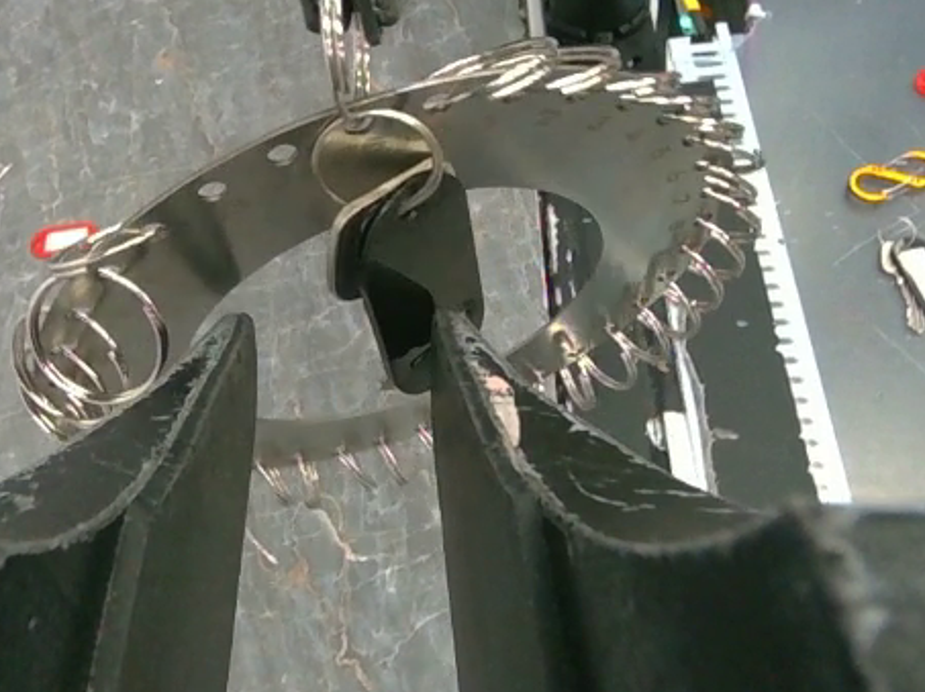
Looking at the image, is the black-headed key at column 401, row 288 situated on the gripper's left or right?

right

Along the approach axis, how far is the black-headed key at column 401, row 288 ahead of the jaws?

11 millimetres

